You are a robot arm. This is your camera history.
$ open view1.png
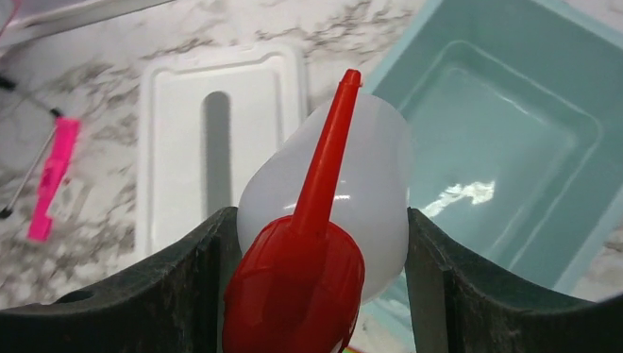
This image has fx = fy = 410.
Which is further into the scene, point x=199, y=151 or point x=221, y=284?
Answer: Point x=199, y=151
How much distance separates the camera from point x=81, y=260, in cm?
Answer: 52.3cm
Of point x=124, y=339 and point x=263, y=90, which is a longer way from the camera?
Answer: Point x=263, y=90
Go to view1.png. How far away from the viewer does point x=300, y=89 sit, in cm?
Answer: 48.6cm
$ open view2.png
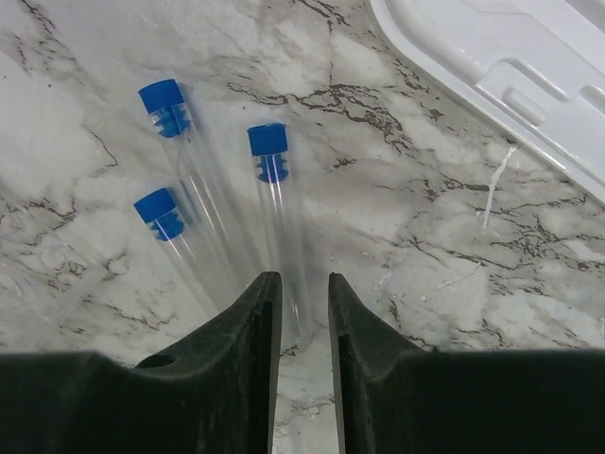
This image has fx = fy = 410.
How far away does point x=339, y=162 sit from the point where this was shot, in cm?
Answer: 14.8cm
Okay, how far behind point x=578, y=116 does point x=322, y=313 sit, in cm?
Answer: 4.0cm
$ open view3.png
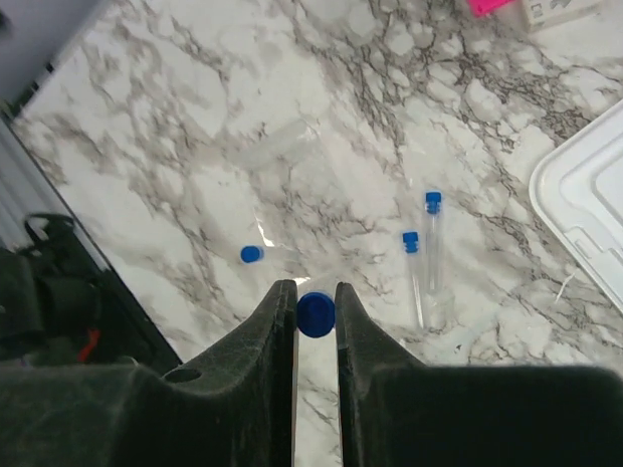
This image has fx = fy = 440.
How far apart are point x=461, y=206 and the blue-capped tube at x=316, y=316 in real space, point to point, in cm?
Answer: 26.2cm
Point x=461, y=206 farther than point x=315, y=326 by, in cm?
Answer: 22.7cm
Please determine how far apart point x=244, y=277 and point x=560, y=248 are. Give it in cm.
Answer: 27.2cm
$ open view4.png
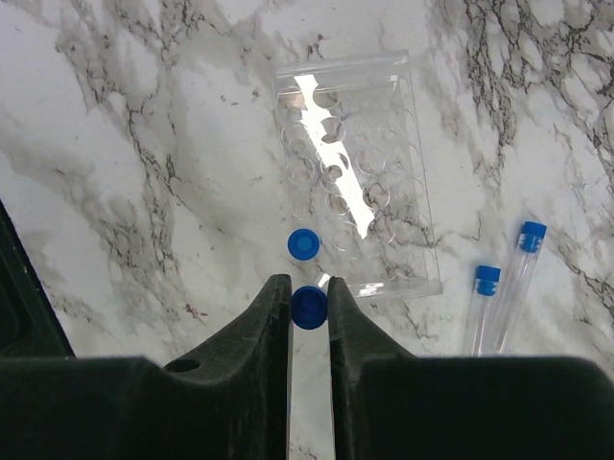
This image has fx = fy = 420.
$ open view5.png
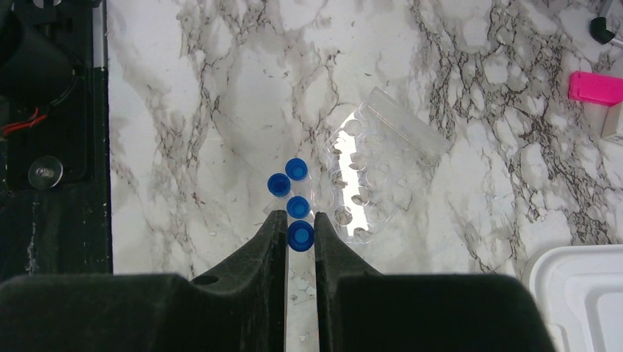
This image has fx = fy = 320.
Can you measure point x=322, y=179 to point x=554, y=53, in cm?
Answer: 24.5cm
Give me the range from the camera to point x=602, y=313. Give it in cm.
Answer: 23.1cm
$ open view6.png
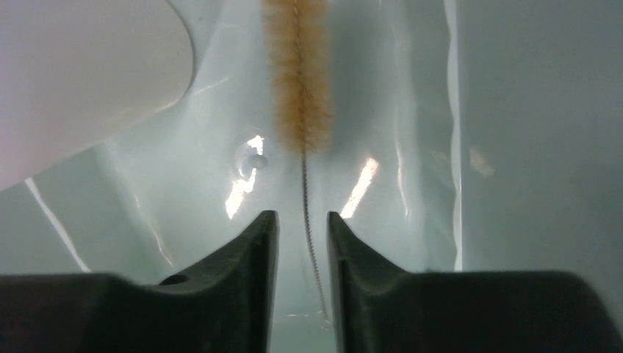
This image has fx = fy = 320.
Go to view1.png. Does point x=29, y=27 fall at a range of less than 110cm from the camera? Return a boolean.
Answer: True
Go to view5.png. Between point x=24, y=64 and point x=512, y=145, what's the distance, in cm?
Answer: 40.1cm
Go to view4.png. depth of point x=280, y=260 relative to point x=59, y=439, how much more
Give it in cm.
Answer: 22.1cm
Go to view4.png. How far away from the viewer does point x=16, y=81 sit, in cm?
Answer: 26.2cm
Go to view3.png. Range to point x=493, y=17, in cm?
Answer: 35.7cm
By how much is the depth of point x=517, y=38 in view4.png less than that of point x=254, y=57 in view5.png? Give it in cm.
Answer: 4.4cm
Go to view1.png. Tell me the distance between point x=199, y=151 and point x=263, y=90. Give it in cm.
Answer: 10.5cm
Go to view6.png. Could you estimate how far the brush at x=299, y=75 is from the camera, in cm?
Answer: 15.0cm
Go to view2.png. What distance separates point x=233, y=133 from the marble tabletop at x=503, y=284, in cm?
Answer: 11.9cm
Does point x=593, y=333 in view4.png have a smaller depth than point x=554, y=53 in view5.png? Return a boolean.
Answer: True
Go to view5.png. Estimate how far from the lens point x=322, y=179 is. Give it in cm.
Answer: 27.2cm
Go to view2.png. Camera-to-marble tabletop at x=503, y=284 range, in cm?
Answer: 16.0cm
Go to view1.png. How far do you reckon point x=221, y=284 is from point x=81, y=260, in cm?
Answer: 47.9cm
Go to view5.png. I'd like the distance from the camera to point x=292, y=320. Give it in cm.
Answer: 25.0cm
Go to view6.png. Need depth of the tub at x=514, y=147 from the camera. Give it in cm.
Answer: 16.8cm
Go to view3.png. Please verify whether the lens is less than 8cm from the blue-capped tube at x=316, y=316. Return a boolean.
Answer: False
